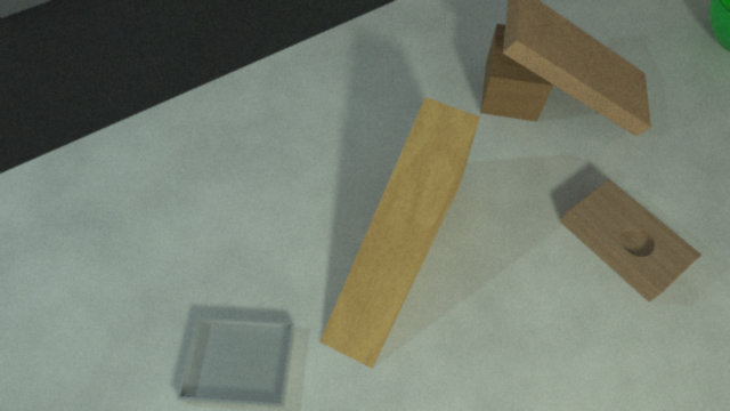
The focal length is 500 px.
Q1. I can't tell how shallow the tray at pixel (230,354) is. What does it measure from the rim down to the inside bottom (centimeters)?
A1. 0.8

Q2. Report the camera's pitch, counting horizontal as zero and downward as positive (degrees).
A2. 59

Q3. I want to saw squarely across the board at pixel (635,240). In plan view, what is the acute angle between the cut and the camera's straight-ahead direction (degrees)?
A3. 52

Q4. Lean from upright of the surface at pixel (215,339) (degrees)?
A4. 90

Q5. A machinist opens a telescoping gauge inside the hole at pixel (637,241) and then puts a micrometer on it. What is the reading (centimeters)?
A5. 2.5

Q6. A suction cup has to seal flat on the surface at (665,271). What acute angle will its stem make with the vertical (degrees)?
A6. 0

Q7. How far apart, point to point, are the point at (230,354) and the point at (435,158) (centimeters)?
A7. 19.8

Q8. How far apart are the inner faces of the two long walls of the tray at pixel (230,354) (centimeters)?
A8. 5.2

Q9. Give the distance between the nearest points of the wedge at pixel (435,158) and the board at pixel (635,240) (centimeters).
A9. 8.5

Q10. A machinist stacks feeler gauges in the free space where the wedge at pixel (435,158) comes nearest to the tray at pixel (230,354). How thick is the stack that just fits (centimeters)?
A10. 1.8

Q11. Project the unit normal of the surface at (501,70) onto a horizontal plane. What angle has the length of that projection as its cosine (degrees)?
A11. 90

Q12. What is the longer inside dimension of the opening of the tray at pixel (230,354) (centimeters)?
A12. 6.6

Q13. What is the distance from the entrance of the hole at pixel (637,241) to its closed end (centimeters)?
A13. 0.7

